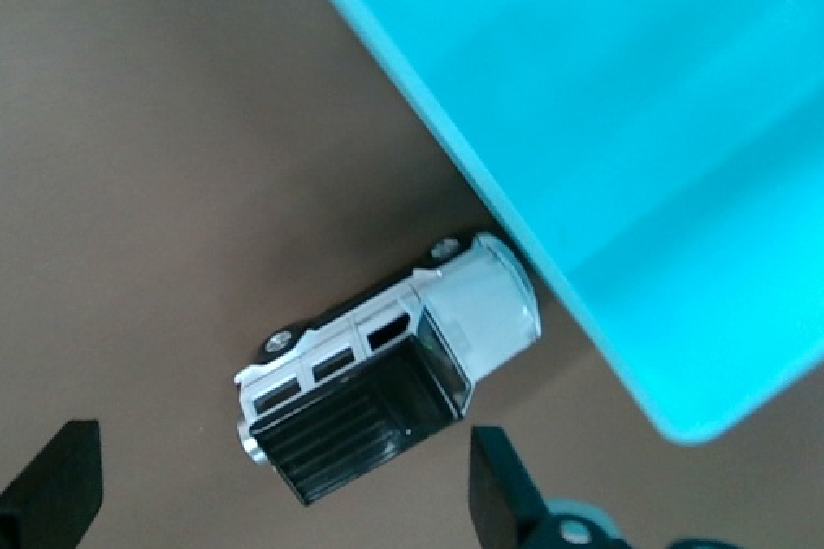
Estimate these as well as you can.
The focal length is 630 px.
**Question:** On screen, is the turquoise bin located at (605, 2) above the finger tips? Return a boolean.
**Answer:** True.

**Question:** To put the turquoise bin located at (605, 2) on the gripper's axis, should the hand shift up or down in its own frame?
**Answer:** Up.

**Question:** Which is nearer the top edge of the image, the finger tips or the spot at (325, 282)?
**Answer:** The spot at (325, 282).

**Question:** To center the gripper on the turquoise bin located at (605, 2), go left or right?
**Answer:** Right.

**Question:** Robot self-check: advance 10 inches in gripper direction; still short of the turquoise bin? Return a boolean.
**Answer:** False

